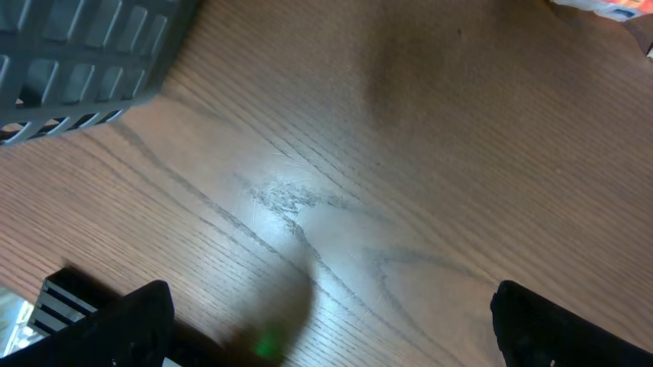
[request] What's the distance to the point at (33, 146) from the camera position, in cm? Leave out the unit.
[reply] 28.4
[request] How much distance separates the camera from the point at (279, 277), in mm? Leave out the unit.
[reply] 285
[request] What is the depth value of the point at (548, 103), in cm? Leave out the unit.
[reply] 23.2
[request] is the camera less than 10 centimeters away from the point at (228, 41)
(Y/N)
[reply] N
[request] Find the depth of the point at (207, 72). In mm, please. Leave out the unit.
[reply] 254
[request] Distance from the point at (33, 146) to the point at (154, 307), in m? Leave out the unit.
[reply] 0.295
